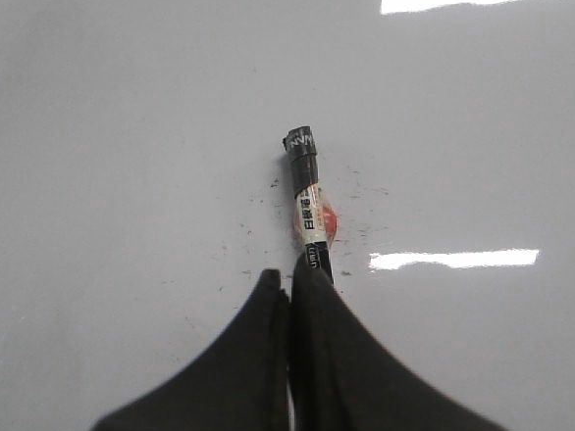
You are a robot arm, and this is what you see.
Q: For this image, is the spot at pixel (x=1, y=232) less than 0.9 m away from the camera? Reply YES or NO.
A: YES
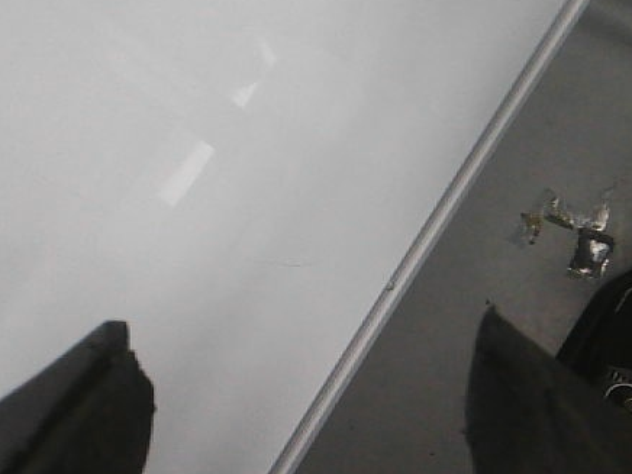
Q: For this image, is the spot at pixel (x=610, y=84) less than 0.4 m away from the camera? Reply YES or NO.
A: NO
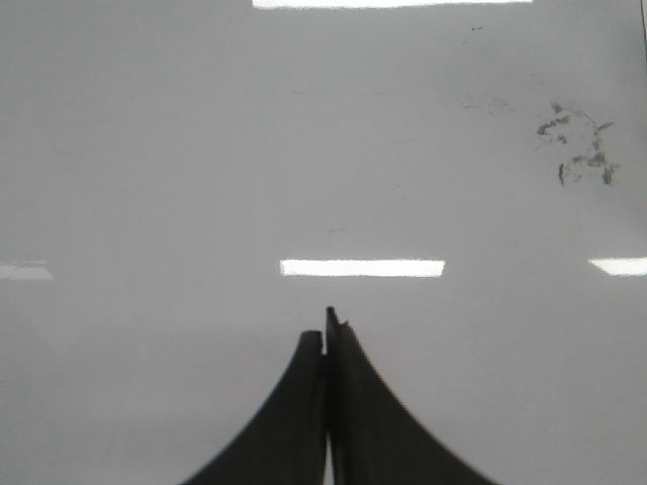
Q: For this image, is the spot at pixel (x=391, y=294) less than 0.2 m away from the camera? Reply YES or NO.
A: NO
